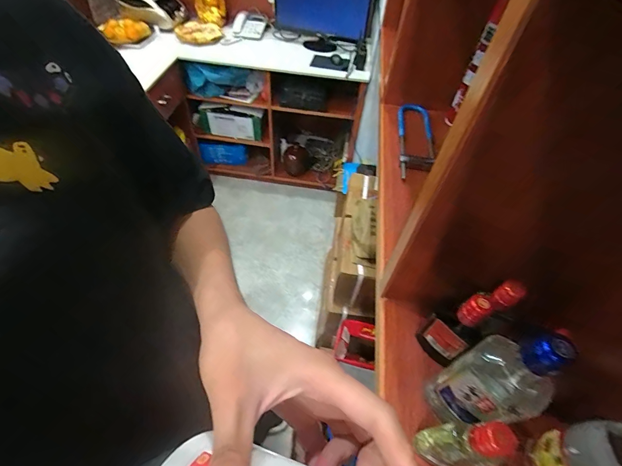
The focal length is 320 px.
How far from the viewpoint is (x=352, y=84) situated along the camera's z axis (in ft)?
5.599

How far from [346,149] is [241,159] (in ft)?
2.514

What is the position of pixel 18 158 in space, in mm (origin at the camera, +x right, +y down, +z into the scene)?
(-146, -37, 158)

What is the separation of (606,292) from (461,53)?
732 mm

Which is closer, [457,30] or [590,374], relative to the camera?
[590,374]

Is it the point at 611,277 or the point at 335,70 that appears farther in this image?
the point at 335,70

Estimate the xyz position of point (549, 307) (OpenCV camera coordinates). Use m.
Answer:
(0.330, 0.104, 0.438)

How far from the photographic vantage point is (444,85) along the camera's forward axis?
103.3 centimetres

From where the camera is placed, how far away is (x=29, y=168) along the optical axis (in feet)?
0.529

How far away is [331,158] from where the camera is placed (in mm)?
2224

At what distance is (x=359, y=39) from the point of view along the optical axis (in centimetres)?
163.4

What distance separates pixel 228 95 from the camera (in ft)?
5.963

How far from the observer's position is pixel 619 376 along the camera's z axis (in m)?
0.424

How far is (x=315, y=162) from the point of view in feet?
7.407

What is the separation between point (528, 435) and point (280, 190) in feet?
6.271

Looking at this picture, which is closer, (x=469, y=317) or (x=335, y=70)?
(x=469, y=317)

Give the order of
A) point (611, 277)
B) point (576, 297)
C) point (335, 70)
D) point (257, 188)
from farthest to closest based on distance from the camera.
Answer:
point (257, 188), point (335, 70), point (576, 297), point (611, 277)

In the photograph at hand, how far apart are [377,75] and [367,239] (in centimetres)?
89.2

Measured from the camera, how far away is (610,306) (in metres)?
0.388

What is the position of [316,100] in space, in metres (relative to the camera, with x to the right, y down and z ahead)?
(0.029, -0.711, 1.702)

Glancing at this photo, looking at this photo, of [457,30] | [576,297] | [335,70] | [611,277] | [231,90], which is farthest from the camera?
[231,90]

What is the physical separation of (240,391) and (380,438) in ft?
0.249

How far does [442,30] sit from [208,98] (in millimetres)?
1376
